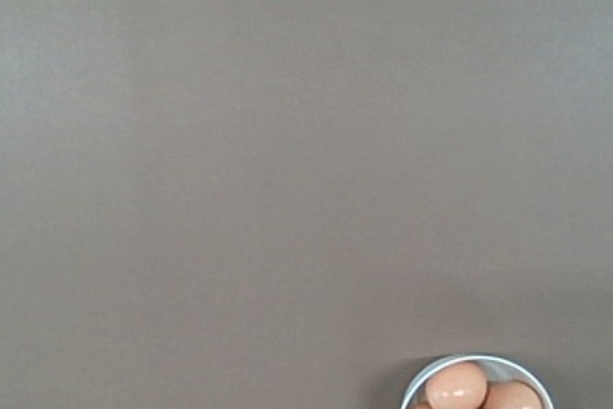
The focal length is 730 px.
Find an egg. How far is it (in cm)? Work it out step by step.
Position in the image: (457, 391)
Endpoints: (428, 402), (485, 377)
Apparent size = √((485 − 428)² + (402 − 377)²) = 62 px
Actual size ≈ 4.6 cm
Depth = focal length × actual size ÷ apparent size = 730 × 4.6 ÷ 62 = 54.2 cm
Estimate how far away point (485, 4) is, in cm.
53.8
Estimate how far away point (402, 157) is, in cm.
55.4
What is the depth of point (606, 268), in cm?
56.3
